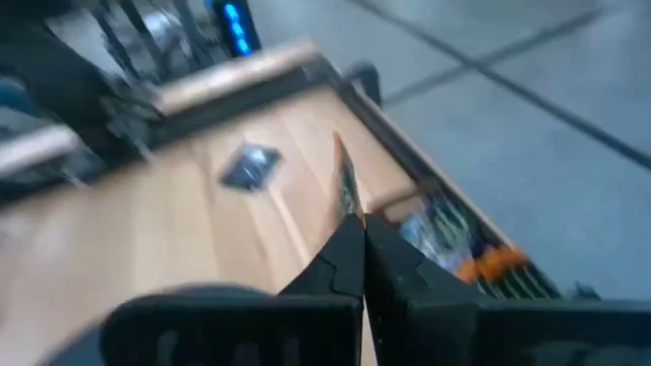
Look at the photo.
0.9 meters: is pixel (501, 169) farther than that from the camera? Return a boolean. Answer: true
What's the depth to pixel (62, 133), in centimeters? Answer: Looks like 58.2 centimeters.
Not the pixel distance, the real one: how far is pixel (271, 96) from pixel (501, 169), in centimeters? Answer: Roughly 121.2 centimeters in a straight line.
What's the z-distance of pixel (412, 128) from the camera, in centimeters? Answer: It's roughly 169.3 centimeters from the lens.
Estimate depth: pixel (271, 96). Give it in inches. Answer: It's roughly 21.5 inches from the lens.
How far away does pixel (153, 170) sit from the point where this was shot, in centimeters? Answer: Looks like 48.9 centimeters.
